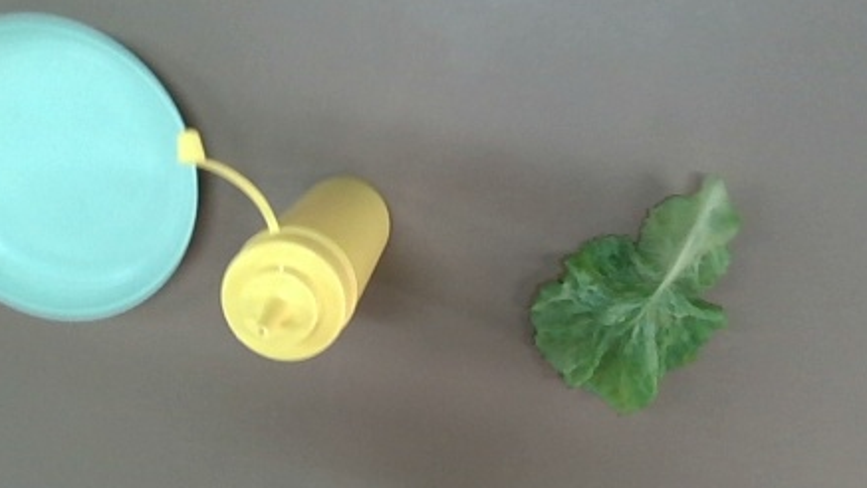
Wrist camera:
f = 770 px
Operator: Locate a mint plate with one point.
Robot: (46, 169)
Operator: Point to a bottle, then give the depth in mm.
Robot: (304, 270), 362mm
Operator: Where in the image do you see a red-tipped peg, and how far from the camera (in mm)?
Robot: This photo doesn't show any red-tipped peg.
